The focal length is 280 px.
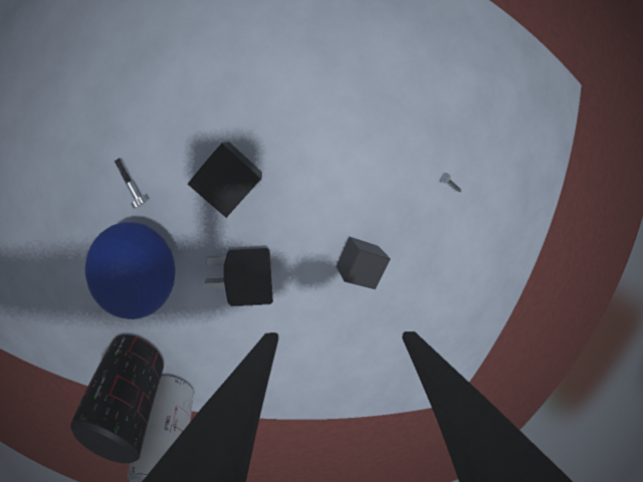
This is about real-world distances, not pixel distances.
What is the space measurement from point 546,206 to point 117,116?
47.1cm

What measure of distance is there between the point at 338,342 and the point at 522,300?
2.031 m

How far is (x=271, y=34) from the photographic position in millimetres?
170

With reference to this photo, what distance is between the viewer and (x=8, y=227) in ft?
0.542

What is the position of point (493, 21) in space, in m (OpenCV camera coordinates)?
(0.176, -0.225, 0.187)

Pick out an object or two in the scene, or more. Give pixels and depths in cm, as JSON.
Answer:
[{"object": "bolt", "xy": [451, 183], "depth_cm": 23.7}, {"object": "block", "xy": [362, 263], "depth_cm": 22.1}, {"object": "can", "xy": [120, 400], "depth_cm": 16.5}, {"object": "ball", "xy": [130, 270], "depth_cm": 15.0}, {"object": "plug", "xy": [244, 276], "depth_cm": 19.2}]

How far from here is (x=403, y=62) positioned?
19.5cm

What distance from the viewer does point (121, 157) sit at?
180 millimetres

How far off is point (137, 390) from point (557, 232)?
7.435 feet

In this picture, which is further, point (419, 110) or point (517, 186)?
point (517, 186)

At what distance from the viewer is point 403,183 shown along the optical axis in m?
0.235

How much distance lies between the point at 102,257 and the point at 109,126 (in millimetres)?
110

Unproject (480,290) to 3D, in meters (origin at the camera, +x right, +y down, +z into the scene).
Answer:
(0.196, 0.061, 0.305)

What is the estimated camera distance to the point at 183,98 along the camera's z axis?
0.577 feet

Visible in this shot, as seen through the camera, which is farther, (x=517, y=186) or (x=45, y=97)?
(x=517, y=186)

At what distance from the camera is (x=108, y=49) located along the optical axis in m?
0.143

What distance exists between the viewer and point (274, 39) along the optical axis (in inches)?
6.79
